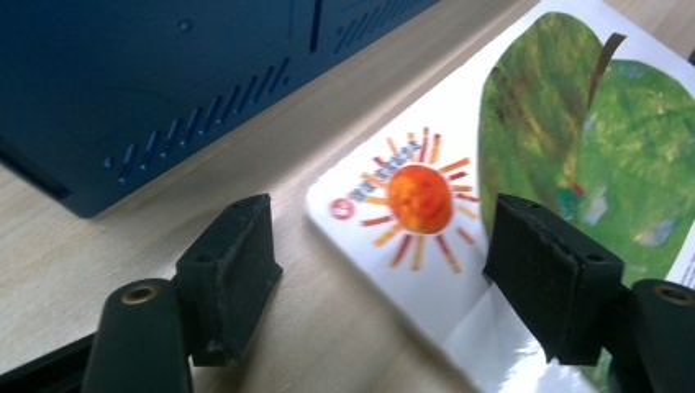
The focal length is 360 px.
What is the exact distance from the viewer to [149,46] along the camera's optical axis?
75 mm

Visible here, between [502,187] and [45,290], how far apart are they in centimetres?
13.3

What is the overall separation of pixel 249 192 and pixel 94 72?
5.5 cm

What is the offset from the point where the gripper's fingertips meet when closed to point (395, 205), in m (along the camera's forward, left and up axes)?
(0.006, -0.006, 0.003)

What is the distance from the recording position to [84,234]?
10.1 cm

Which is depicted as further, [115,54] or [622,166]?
[622,166]

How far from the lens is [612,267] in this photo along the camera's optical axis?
0.063 m

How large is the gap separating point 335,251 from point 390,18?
0.100 m

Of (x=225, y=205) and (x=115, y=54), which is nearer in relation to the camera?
(x=115, y=54)

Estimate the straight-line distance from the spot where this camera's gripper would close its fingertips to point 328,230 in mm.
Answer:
17

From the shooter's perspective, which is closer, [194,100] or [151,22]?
[151,22]

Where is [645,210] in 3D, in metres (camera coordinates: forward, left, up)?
(0.125, -0.106, -0.005)

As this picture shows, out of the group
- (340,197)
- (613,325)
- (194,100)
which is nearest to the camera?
(613,325)

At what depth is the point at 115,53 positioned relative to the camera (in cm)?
7.0

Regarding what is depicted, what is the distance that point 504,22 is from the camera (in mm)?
176

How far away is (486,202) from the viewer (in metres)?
0.108

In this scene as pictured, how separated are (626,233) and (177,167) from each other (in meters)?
0.148

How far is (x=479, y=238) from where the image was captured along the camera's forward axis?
0.106 meters

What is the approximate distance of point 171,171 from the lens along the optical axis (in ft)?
0.372

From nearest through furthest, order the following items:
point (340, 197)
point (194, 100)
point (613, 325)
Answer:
point (613, 325) < point (194, 100) < point (340, 197)

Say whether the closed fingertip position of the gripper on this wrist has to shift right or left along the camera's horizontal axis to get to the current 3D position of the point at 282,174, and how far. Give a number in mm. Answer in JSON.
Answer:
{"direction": "left", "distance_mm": 32}

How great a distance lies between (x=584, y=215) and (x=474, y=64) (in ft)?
0.223

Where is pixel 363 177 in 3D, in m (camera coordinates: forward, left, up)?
(0.121, -0.006, 0.006)

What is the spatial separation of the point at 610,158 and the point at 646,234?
30 mm

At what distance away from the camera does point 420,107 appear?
0.135 meters

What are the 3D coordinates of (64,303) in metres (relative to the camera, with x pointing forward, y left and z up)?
(0.093, 0.075, -0.029)

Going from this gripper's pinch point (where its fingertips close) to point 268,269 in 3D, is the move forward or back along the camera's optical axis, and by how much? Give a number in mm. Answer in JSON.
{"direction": "back", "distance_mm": 22}
